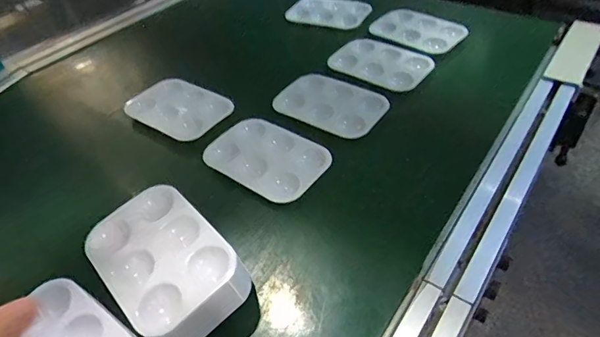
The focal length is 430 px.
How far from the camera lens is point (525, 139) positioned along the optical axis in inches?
18.81

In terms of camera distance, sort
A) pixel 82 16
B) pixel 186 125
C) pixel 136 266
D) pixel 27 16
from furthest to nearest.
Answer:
pixel 27 16
pixel 82 16
pixel 186 125
pixel 136 266

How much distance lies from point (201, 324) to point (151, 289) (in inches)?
2.04

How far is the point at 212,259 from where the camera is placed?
330mm

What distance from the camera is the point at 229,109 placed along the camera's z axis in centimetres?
51.4

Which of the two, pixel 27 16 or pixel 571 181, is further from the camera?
pixel 27 16

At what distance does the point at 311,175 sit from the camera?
1.402 feet

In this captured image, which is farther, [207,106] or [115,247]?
[207,106]

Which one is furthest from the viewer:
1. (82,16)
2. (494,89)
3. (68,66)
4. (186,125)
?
(82,16)

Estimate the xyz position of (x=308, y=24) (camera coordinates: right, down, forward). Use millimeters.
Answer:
(14, -229, 683)

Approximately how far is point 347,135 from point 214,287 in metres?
0.223

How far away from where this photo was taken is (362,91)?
0.522m

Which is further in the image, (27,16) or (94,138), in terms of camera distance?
(27,16)

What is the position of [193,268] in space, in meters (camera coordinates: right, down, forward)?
(-0.082, 0.076, 0.330)

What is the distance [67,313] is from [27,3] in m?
1.687

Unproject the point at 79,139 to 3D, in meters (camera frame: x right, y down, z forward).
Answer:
(-0.295, -0.038, 0.576)

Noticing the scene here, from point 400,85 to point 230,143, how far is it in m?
0.218

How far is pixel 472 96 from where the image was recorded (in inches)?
29.90

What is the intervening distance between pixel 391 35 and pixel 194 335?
0.488m

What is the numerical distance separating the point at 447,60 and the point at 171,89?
491 millimetres

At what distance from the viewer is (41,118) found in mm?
575

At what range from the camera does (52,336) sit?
30.5 cm

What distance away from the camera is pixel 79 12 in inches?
55.92
